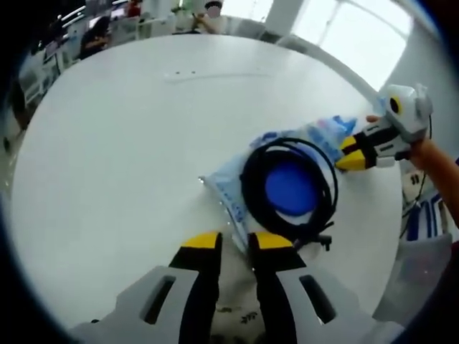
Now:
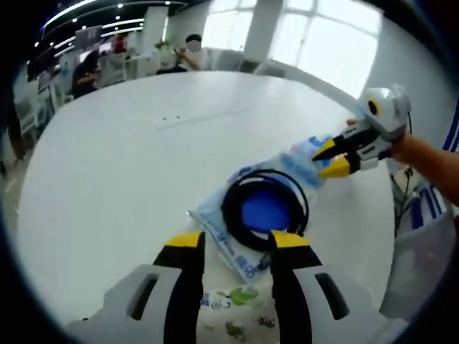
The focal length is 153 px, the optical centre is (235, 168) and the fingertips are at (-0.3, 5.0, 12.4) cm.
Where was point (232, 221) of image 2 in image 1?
[253, 196]
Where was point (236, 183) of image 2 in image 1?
[260, 150]
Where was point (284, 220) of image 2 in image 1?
[311, 199]
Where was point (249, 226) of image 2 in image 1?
[272, 203]
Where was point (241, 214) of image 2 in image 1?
[264, 188]
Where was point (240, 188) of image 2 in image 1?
[265, 157]
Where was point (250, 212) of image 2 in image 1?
[275, 186]
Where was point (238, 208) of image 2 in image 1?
[262, 180]
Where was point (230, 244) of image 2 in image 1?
[248, 226]
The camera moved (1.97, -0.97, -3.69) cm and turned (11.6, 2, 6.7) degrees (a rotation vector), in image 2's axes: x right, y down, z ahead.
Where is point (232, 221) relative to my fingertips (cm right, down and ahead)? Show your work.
Same point in image 1: (253, 196)
Lens distortion: small
Without the rotation = (253, 196) rotated by (-11.6, -2, -6.7) degrees = (254, 227)
Disparity in x = 254 - 232 = 22 px
Pixels from centre = 254 - 235 = 19 px
Depth = (focal length * move right - pixels from centre * move ahead) / disparity = (153 * 1.97 - 19 * (-3.69)) / 22 = (301.41 - (-70.11)) / 22 = 371.52 / 22 = 16.9 cm
Right of the camera ≈ -0.3 cm
Down from the camera ≈ 6.1 cm
Offset = (right, down, depth) - fingertips = (-0.3, 6.1, 16.9) - (-0.3, 5.0, 12.4) = (0.0, 1.1, 4.5) cm
Between the fingers? no
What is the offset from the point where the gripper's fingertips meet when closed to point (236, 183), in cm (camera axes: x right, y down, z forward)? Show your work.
Same point in image 1: (260, 150)
Lens distortion: small
Without the rotation = (260, 150) rotated by (-11.6, -2, -6.7) degrees = (254, 179)
Disparity in x = 254 - 236 = 18 px
Pixels from centre = 254 - 235 = 19 px
Depth = (focal length * move right - pixels from centre * move ahead) / disparity = (153 * 1.97 - 19 * (-3.69)) / 18 = (301.41 - (-70.11)) / 18 = 371.52 / 18 = 20.6 cm
Right of the camera = (x - centre x) * depth / focal length = (236 - 235) * 20.6 / 153 = 0.1 cm
Down from the camera = (y - centre y) * depth / focal length = (183 - 168) * 20.6 / 153 = 2.0 cm
Offset = (right, down, depth) - fingertips = (0.1, 2.0, 20.6) - (-0.3, 5.0, 12.4) = (0.4, -3.0, 8.2) cm
Between the fingers? no
